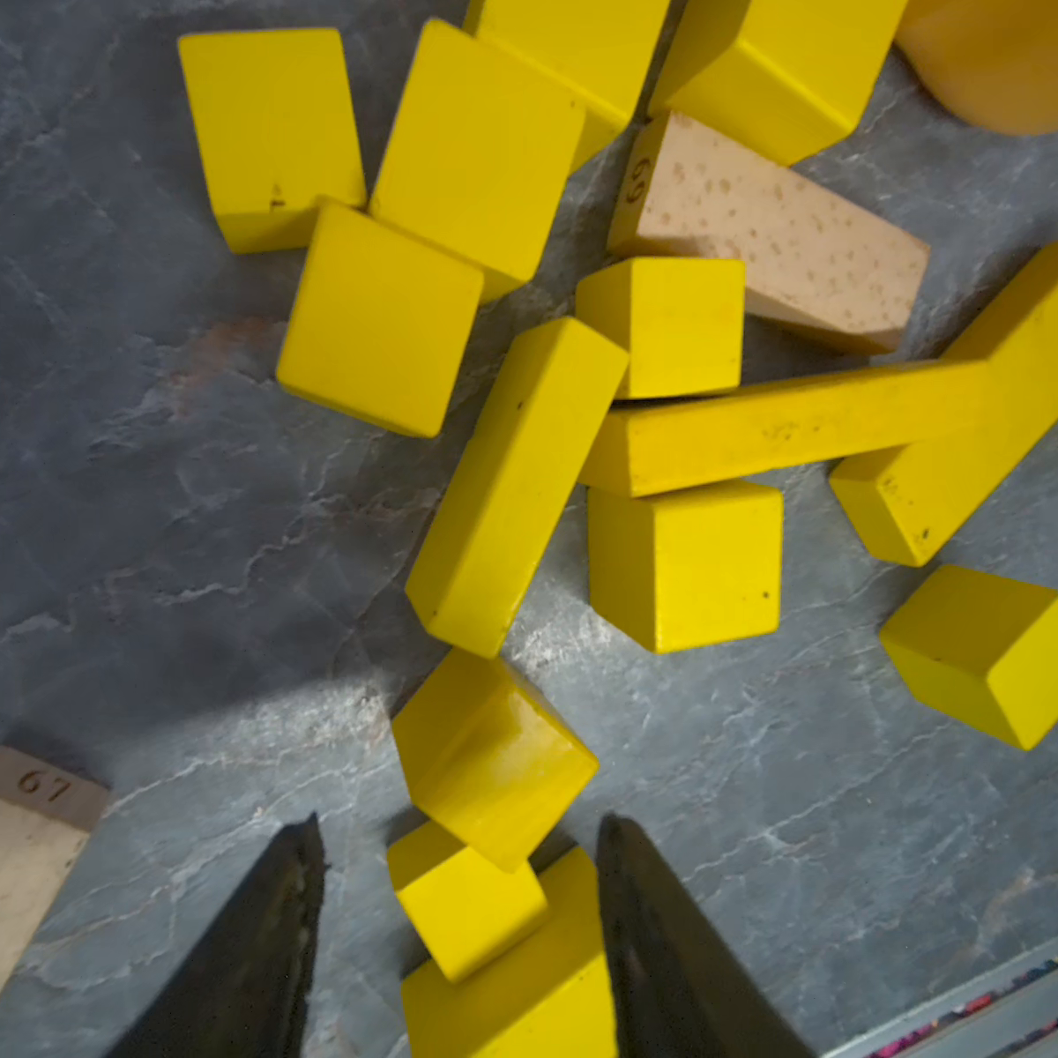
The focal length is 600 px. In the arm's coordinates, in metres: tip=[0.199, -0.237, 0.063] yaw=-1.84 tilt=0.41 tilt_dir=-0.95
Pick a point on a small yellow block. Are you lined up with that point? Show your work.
Small yellow block: pixel (500, 765)
Where the gripper would land: (413, 772)
Gap right in the image ~ 0.016 m
Gap up in the image ~ 0.001 m
Image right, in the arm's axes = (cos(yaw), sin(yaw)) = (cos(-1.84), sin(-1.84)) = (-0.266, -0.964)
Image up, in the arm's axes = (-sin(yaw), cos(yaw)) = (0.964, -0.266)
Move = gap right * image right + gap up * image up = 0.016 * (-0.266, -0.964) + 0.001 * (0.964, -0.266) = (-0.003, -0.016) m
Target = tip + move = (0.199, -0.237) + (-0.003, -0.016) = (0.196, -0.253) m
Distance to move = sqrt((-0.003)**2 + (-0.016)**2) = 0.016 m
Lined up (within 0.02 m)? 0.016 < 0.02, so yes
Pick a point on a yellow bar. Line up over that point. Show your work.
Yellow bar: pixel (829, 416)
Where the gripper would land: (413, 772)
Gap right in the image ~ 0.086 m
Gap up in the image ~ 0.065 m
Image right, in the arm's axes = (cos(yaw), sin(yaw)) = (cos(-1.84), sin(-1.84)) = (-0.266, -0.964)
Image up, in the arm's axes = (-sin(yaw), cos(yaw)) = (0.964, -0.266)
Move = gap right * image right + gap up * image up = 0.086 * (-0.266, -0.964) + 0.065 * (0.964, -0.266) = (0.040, -0.100) m
Target = tip + move = (0.199, -0.237) + (0.040, -0.100) = (0.239, -0.337) m
Distance to move = sqrt(0.040**2 + (-0.100)**2) = 0.108 m
Lined up already (within 0.02 m)? 0.108 >= 0.02, so no
